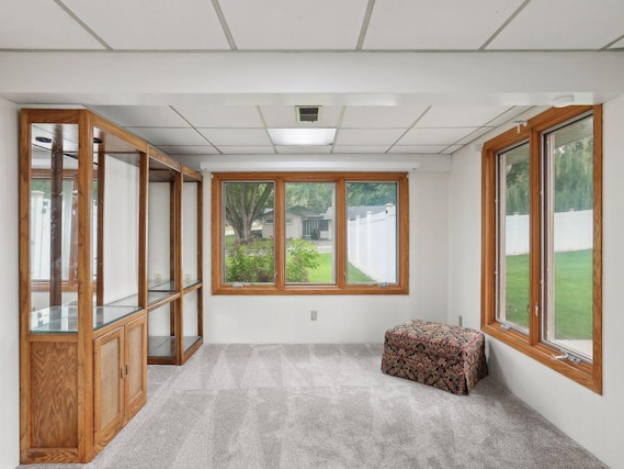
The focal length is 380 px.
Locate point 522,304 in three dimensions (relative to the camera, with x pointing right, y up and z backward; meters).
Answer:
(1.92, -0.64, -3.56)

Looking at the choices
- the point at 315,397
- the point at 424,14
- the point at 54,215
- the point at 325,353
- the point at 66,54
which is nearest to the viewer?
the point at 424,14

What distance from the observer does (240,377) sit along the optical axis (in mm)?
3794

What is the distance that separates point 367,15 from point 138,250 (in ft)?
8.35

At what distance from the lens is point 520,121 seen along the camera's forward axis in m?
3.22

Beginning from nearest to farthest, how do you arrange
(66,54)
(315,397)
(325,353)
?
(66,54)
(315,397)
(325,353)

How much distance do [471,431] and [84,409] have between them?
8.65 ft

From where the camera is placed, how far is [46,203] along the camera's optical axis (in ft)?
8.17

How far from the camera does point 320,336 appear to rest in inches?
196

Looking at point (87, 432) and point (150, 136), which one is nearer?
point (87, 432)

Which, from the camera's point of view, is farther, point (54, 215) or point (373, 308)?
point (373, 308)

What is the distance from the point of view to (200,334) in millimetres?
4868

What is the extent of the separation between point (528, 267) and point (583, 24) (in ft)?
6.91

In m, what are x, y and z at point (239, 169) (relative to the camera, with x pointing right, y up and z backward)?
(-0.90, 0.80, -4.72)

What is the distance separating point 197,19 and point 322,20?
586 millimetres

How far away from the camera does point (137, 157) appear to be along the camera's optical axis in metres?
3.22

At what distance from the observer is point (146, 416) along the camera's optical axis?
299 centimetres

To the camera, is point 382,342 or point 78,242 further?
point 382,342

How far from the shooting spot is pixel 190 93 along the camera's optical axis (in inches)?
84.4

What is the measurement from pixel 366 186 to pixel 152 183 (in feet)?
8.82

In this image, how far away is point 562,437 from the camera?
2.73 metres

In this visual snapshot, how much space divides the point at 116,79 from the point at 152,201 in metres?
2.62

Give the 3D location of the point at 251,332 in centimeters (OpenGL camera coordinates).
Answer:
(-78, -127, -493)
